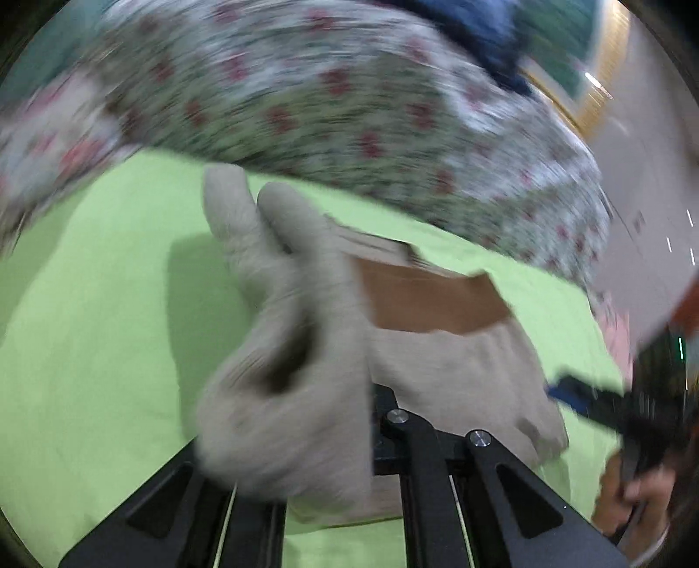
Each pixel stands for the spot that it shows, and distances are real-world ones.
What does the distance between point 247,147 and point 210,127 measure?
0.230 feet

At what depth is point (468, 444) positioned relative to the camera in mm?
70

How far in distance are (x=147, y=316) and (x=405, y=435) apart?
0.224 meters

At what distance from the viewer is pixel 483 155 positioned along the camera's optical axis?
0.380 m

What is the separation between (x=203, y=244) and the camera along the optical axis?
25.7cm

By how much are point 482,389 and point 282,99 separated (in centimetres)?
43.5

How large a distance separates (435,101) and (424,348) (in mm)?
348

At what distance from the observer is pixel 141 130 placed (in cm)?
29.9

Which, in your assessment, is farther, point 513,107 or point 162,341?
point 513,107

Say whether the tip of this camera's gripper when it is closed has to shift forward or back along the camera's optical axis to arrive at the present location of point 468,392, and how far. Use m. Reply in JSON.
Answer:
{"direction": "forward", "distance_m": 0.100}

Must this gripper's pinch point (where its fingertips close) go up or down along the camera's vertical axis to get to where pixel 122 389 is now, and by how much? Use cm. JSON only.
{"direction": "down", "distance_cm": 3.8}

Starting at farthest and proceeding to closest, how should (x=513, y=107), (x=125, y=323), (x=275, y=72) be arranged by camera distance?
(x=513, y=107), (x=275, y=72), (x=125, y=323)

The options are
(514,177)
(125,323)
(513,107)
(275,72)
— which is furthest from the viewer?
(514,177)

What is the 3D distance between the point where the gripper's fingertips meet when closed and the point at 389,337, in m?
0.111

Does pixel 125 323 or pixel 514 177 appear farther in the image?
pixel 514 177

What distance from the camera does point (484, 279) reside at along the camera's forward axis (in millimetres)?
374

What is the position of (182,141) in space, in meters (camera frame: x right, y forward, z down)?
(-0.263, 0.329, -0.245)

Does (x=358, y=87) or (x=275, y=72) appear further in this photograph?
(x=358, y=87)

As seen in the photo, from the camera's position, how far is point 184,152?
339 millimetres

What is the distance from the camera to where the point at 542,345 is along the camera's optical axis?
1.196 ft

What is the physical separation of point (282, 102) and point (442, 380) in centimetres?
39.3

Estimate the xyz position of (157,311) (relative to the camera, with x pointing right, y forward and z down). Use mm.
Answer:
(-166, 197, 17)

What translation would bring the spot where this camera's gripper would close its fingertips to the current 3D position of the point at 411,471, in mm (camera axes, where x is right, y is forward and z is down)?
(19, -70, 14)

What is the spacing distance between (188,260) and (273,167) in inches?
8.98

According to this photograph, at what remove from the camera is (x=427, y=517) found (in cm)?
4.4

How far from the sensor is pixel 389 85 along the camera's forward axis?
0.973 feet

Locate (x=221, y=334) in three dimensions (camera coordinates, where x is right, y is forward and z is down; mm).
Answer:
(-105, 212, 35)
